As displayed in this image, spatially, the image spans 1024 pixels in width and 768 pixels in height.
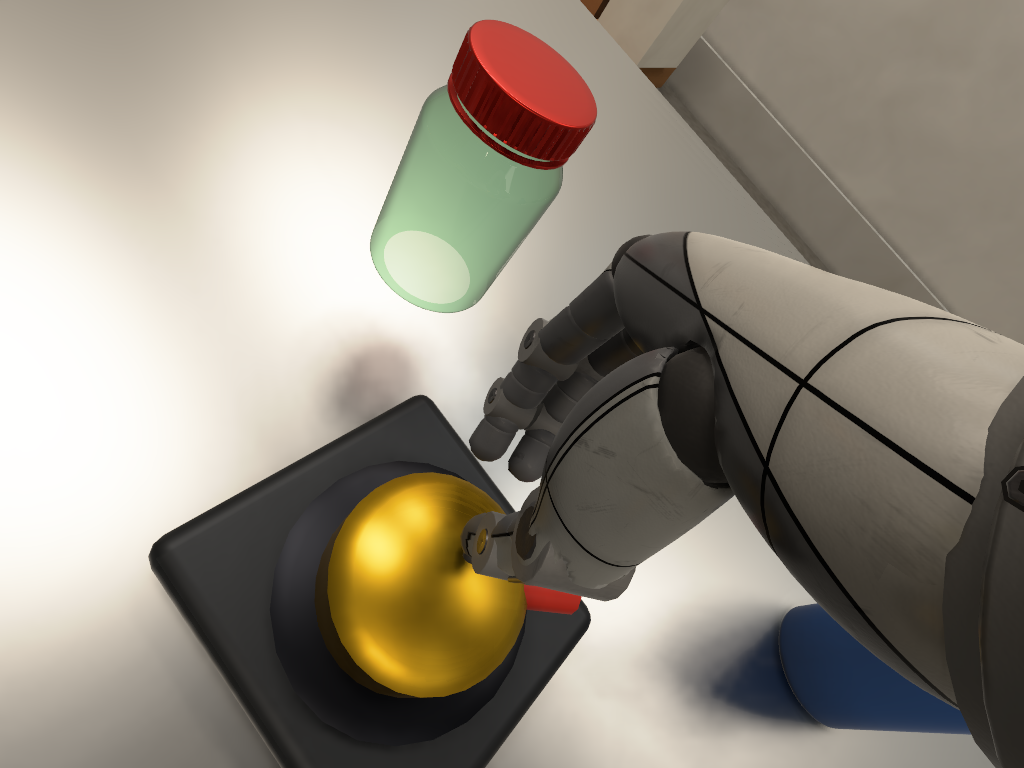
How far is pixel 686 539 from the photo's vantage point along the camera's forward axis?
315mm

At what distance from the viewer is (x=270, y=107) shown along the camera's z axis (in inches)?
12.44

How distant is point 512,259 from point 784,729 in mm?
327

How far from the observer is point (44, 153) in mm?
234

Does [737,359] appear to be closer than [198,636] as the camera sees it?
Yes

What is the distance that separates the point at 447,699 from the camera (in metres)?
0.187

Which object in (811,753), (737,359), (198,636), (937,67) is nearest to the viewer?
(737,359)

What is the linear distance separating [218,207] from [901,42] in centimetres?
349.8

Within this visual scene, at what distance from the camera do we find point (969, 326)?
6.5 centimetres

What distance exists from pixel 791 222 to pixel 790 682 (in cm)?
343.3

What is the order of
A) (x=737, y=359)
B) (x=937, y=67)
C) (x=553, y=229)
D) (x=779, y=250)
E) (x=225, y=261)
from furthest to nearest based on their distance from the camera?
(x=937, y=67), (x=779, y=250), (x=553, y=229), (x=225, y=261), (x=737, y=359)

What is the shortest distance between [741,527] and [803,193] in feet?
10.968

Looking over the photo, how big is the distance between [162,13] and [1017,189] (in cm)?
354.8

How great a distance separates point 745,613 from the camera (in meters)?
0.310

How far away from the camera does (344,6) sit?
1.334ft

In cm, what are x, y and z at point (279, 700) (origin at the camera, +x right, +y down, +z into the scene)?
(-7.7, 10.4, 16.8)

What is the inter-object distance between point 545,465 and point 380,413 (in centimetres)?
16.3

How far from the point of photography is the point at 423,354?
28.4cm

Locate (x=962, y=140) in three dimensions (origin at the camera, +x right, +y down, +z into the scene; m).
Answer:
(2.255, -1.219, 2.556)

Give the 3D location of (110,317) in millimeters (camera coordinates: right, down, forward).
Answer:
(-169, -28, 215)

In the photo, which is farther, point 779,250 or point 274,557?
point 779,250

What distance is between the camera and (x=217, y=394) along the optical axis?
0.726ft

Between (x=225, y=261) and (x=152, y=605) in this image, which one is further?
(x=225, y=261)
